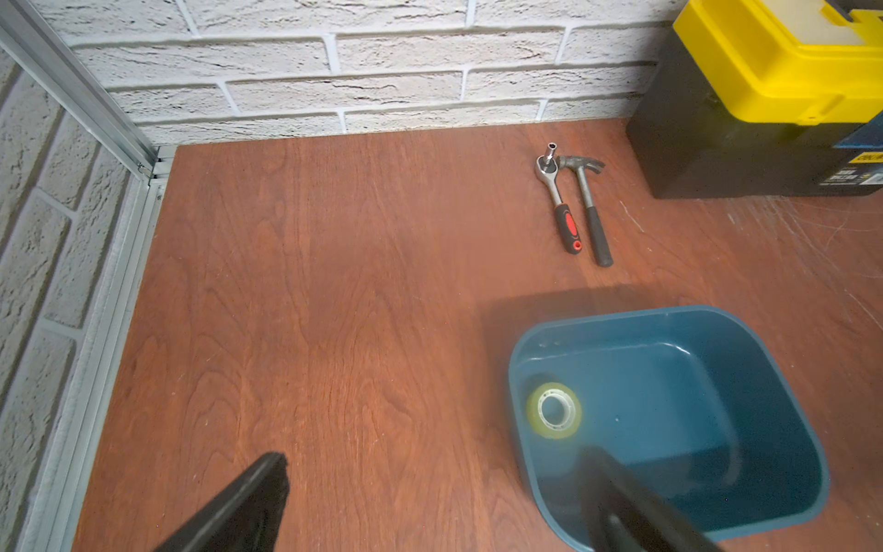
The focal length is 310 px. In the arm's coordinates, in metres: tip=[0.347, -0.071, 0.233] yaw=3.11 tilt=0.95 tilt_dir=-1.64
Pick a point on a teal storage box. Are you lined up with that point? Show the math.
Teal storage box: pixel (688, 403)
Where the gripper would land if it went straight down: (424, 455)
Gap right in the picture ≈ 0.273 m
Gap up in the picture ≈ 0.044 m
Picture right, in the arm's axes = (cos(yaw), sin(yaw)) = (cos(3.11), sin(3.11)) = (-1.000, 0.032)
Picture up, in the arm's axes = (-sin(yaw), cos(yaw)) = (-0.032, -1.000)
Move = gap right · picture right + gap up · picture up = 0.273 · (-1.000, 0.032) + 0.044 · (-0.032, -1.000) = (-0.274, -0.035) m
Target = tip + move = (0.347, -0.071) + (-0.274, -0.035) = (0.073, -0.106) m
Distance to move = √((-0.274)² + (-0.035)²) = 0.276 m
Lined up (within 0.02 m)? 0.276 ≥ 0.02, so no
